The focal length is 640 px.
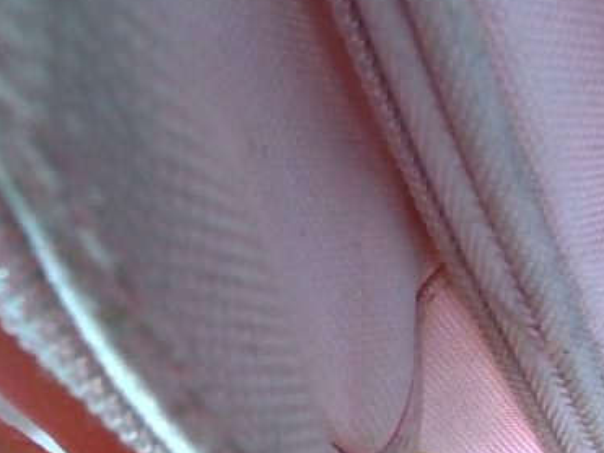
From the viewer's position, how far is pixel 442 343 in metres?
0.089

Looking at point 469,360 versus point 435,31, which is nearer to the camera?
point 435,31

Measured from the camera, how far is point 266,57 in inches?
2.59

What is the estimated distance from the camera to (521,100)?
69mm

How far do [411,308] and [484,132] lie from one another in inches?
1.00

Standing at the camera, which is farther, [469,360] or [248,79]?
[469,360]

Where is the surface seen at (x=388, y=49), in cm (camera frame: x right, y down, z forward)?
(0.9, -1.8, 6.5)

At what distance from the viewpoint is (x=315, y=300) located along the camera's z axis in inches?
2.73

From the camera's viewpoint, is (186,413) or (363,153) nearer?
(186,413)

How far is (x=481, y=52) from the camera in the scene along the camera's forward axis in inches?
2.59

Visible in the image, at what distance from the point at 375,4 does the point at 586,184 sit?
1.42 inches

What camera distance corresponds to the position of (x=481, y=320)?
0.270 ft

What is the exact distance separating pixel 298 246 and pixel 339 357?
14 millimetres

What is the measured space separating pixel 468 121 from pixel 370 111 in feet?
0.038

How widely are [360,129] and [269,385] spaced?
3.2 cm

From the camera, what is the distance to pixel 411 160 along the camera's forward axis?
2.82 inches

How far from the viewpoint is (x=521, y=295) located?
78 millimetres

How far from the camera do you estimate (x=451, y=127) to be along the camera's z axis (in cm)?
6.9

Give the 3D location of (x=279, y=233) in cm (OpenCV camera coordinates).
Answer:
(-0.2, 0.1, 6.6)

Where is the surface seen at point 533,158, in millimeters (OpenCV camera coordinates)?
(27, -8, 72)
